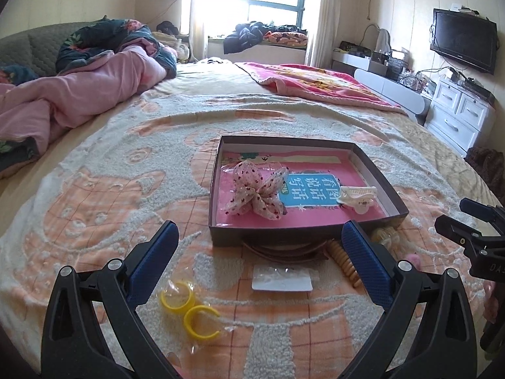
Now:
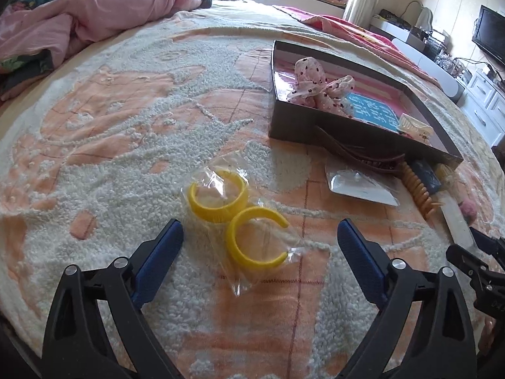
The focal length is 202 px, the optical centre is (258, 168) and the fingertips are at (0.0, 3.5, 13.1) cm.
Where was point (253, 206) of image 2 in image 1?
[199, 304]
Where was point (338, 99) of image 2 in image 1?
[270, 198]
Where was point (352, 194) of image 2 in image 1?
[272, 288]
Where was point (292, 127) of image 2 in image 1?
[227, 242]
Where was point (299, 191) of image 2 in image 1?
[233, 288]
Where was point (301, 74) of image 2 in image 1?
[239, 178]
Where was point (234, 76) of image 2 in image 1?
[188, 183]
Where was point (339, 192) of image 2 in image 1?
[259, 289]
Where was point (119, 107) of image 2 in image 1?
[104, 220]
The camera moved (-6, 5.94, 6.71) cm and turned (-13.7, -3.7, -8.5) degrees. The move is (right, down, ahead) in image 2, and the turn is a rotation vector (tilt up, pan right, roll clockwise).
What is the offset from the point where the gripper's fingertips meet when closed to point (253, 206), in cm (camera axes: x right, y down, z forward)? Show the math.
Same point in image 1: (199, 304)
Lens distortion: too large to triangulate
Estimated depth: about 12.6 cm
Right of the camera = (x - centre x) * depth / focal length = (253 - 258) * 12.6 / 202 = -0.3 cm
Down from the camera = (y - centre y) * depth / focal length = (206 - 168) * 12.6 / 202 = 2.4 cm
From the fingertips = (right, down, depth) - fingertips = (-0.3, 2.4, 12.6) - (0.0, 3.5, 13.1) = (-0.3, -1.1, -0.5) cm
If I closed now, would that point be between the fingertips? maybe
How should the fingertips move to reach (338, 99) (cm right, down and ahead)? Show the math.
Same point in image 1: (270, 198)
Lens distortion: too large to triangulate
Estimated depth: about 21.3 cm
Right of the camera: about 9.3 cm
Down from the camera: about -8.1 cm
From the fingertips = (right, down, depth) - fingertips = (9.3, -8.1, 21.3) - (0.0, 3.5, 13.1) = (9.3, -11.6, 8.2) cm
If I closed now, would that point be between the fingertips? no
